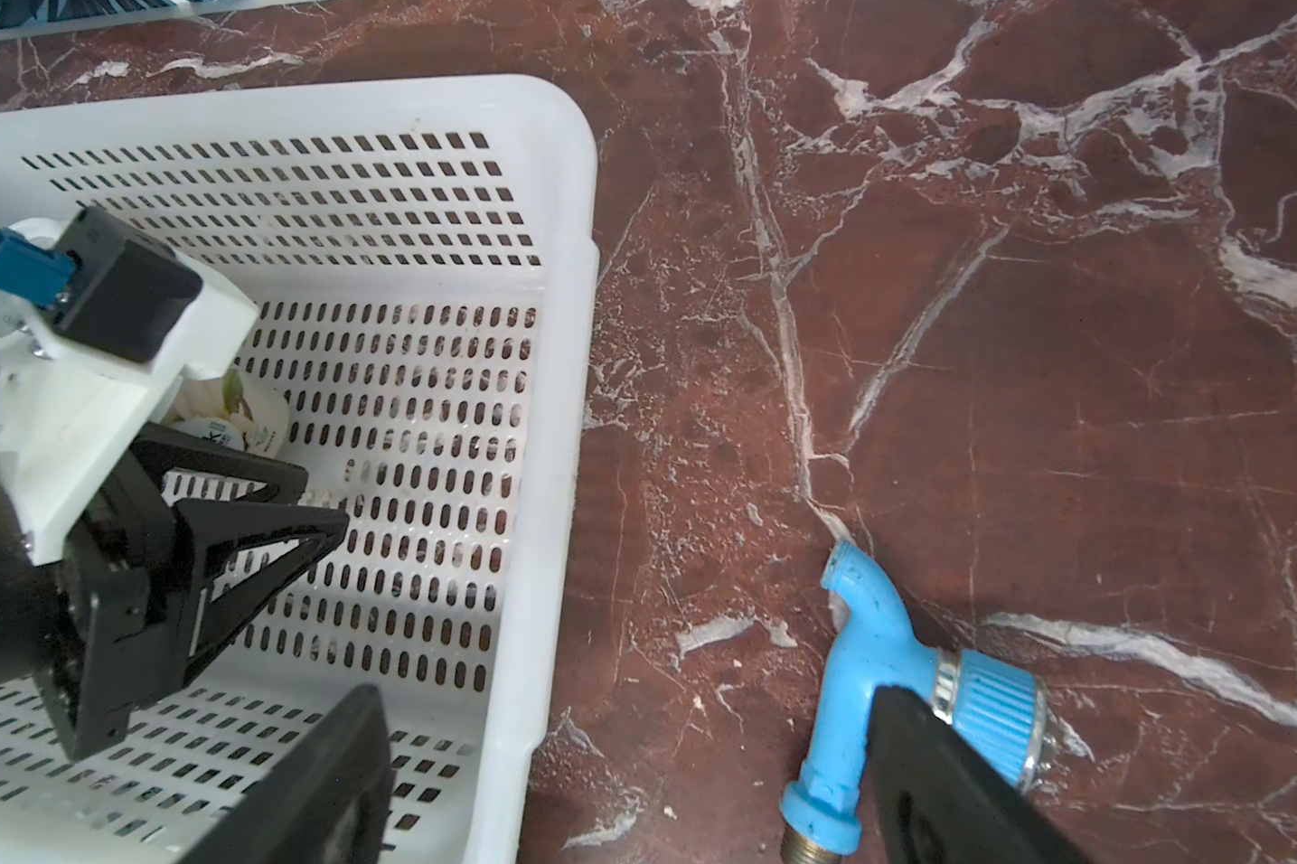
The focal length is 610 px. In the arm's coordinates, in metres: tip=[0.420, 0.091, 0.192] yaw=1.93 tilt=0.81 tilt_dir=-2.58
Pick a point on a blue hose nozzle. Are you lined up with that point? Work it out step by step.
Blue hose nozzle: at (852, 663)
Where the gripper would land, going straight down: (712, 641)
Gap right in the picture ≈ 0.054 m
Gap up in the picture ≈ -0.005 m
Picture right, in the arm's axes = (cos(yaw), sin(yaw)) = (cos(1.93), sin(1.93)) = (-0.352, 0.936)
Picture up, in the arm's axes = (-sin(yaw), cos(yaw)) = (-0.936, -0.352)
Move = gap right × picture right + gap up × picture up = 0.054 × (-0.352, 0.936) + (-0.005) × (-0.936, -0.352) = (-0.014, 0.052) m
Target = tip + move = (0.420, 0.091) + (-0.014, 0.052) = (0.406, 0.143) m
Distance to move = √((-0.014)² + 0.052²) = 0.054 m
Lined up (within 0.02 m)? 0.054 ≥ 0.02, so no
